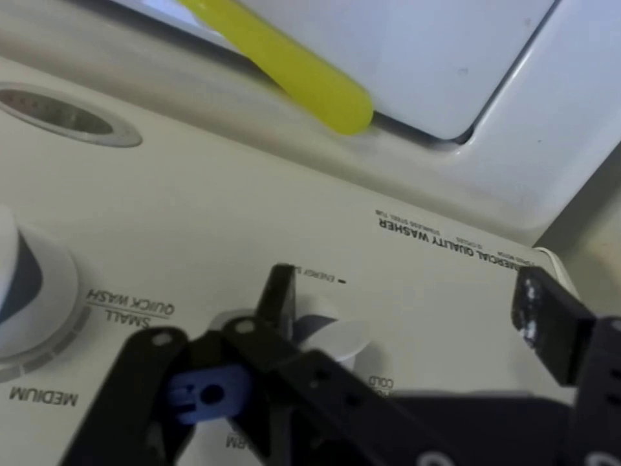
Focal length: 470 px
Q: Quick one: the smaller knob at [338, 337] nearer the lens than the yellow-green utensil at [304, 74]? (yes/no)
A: Yes.
